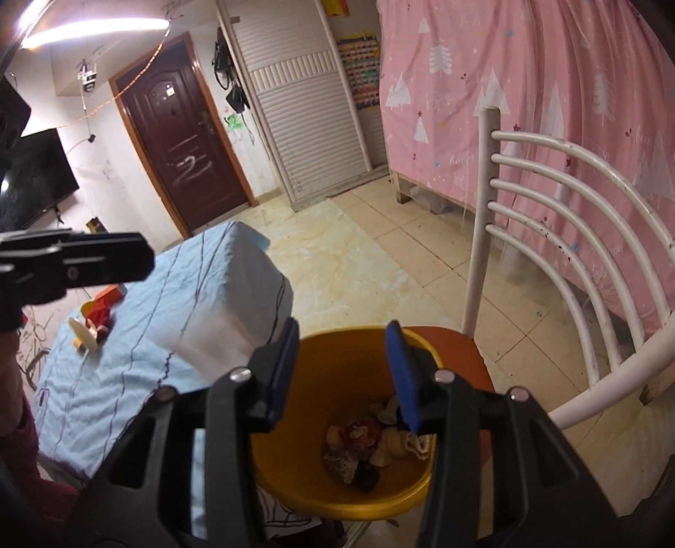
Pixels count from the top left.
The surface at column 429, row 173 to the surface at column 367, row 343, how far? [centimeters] 123.4 cm
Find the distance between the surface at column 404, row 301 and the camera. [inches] 44.8 in
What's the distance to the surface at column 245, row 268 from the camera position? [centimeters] 34.8 cm
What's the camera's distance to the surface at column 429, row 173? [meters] 1.303 m
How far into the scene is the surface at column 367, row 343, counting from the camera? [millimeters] 323 mm
